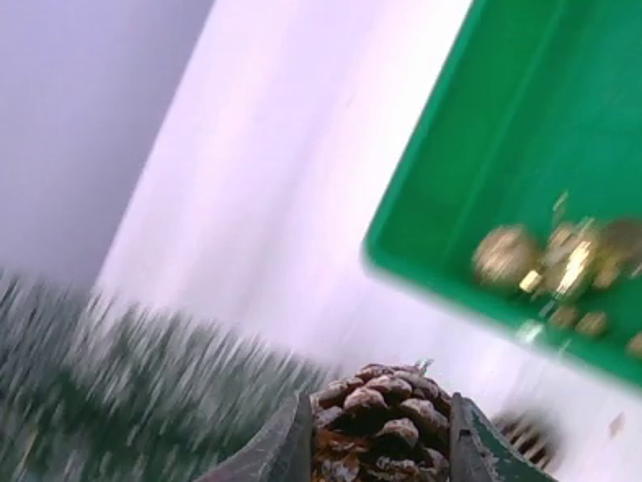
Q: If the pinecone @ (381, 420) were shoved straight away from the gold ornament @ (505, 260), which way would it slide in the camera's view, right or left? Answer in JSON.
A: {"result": "left"}
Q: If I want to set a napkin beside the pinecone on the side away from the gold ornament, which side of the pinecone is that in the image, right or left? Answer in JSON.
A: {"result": "left"}
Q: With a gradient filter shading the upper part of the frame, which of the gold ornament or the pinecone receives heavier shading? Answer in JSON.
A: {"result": "the gold ornament"}
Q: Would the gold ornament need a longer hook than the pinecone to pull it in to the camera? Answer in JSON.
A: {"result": "yes"}
